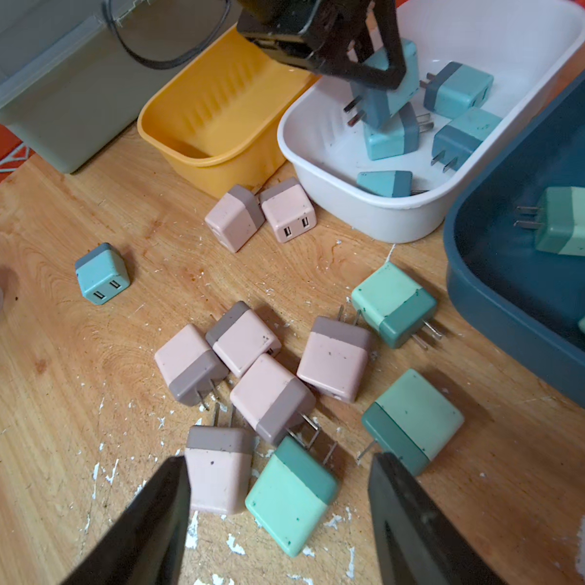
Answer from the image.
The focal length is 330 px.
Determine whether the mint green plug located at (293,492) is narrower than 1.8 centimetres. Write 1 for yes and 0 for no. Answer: 0
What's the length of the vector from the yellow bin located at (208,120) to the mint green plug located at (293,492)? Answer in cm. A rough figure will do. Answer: 40
